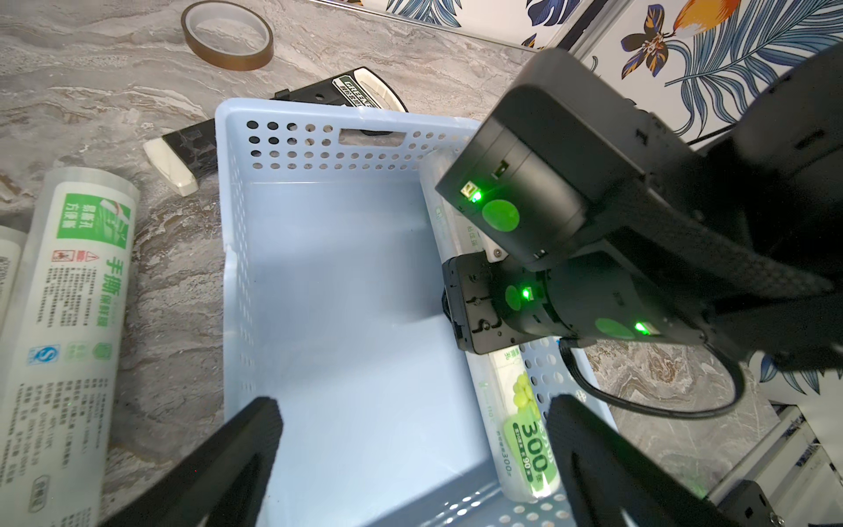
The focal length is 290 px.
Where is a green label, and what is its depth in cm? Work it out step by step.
Position in the image: (95, 218)
Endpoints: (91, 240), (98, 197)
Span in pixels = √((98 − 91)² + (240 − 197)²) = 44 px
Physical span ≈ 2.8 cm
Depth = focal length × physical span / span in pixels = 290 × 2.8 / 44 = 18.5 cm
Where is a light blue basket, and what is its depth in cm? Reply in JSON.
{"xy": [338, 341], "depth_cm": 25.4}
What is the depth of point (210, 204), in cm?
26.2
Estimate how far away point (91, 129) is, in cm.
25.2
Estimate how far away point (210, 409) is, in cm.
20.7
